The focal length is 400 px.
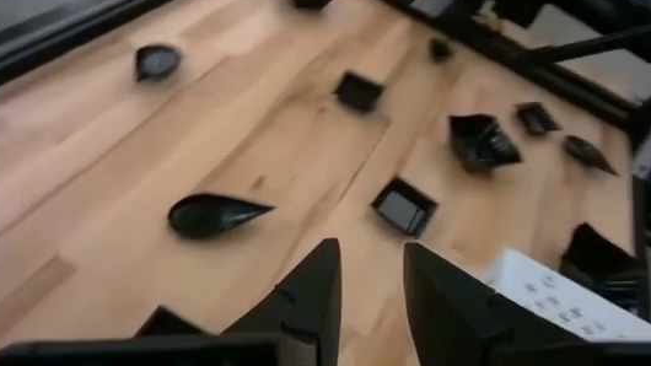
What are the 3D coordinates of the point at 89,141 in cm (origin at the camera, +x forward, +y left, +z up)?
(40.6, 23.6, 4.1)

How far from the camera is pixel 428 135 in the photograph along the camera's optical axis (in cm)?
53.6

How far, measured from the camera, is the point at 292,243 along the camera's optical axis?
1.286 feet

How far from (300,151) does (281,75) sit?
132 millimetres

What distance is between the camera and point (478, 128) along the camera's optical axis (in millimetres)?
514

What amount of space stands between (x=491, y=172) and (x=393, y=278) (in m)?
0.229

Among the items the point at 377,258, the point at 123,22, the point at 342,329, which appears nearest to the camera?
the point at 342,329

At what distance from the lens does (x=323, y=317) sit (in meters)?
0.066

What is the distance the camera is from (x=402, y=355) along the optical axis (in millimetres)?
351

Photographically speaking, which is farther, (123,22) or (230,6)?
(230,6)

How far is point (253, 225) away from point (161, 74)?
0.228 metres

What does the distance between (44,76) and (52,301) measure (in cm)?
25.9

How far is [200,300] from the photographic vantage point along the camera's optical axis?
0.340 metres

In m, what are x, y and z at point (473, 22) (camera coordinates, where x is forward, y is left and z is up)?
(0.711, -0.268, 0.290)

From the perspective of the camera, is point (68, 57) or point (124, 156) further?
point (68, 57)

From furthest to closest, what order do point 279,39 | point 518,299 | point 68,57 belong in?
point 279,39 → point 68,57 → point 518,299

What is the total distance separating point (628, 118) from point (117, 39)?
31.46 inches

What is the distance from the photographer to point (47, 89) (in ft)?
1.415

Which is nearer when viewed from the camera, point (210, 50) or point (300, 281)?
point (300, 281)

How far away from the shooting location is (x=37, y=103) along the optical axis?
0.418m

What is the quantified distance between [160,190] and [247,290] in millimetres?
132

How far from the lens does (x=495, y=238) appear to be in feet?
1.502

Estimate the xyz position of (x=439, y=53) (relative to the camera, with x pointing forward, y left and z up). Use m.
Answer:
(0.658, -0.190, 0.216)
